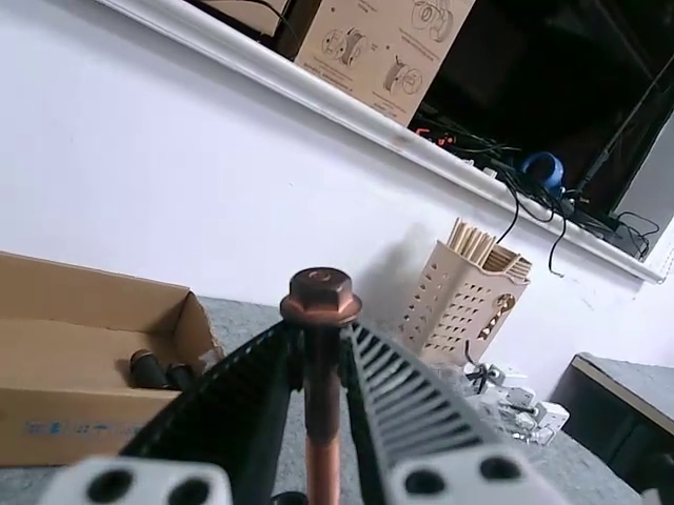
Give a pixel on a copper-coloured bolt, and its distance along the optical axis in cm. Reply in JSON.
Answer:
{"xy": [321, 300], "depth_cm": 11.9}

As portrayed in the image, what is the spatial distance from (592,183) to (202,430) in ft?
3.464

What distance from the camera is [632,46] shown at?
91.8 centimetres

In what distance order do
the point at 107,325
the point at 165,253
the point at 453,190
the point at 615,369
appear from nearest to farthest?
the point at 107,325, the point at 165,253, the point at 453,190, the point at 615,369

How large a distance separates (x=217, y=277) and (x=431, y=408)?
1.541 feet

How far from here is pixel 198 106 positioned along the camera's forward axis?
0.449m

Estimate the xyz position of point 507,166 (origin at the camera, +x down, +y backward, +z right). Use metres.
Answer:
(-0.136, -0.749, 0.265)

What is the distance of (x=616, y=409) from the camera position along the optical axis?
1.064m

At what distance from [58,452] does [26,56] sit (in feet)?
0.972

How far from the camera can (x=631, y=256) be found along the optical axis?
1.017 meters

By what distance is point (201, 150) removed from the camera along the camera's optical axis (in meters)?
0.467

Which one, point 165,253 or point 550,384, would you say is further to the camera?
point 550,384

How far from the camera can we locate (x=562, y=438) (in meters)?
0.616

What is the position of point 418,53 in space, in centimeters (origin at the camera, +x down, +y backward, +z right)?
(-25.0, -59.5, 10.0)

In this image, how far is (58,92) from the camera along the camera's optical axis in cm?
38.6

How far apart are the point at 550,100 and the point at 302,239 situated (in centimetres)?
58.8

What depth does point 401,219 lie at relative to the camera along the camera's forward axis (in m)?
0.652

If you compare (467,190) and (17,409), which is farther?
(467,190)
